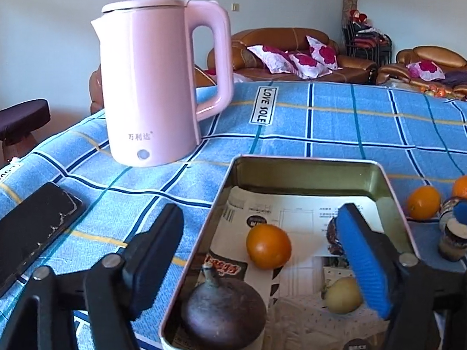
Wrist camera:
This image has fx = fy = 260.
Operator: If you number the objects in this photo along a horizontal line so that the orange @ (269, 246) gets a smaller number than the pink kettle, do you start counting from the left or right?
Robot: right
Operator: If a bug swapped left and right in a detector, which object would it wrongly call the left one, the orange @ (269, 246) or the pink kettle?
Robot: the orange
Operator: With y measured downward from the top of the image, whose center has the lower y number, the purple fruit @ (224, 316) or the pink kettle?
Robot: the pink kettle
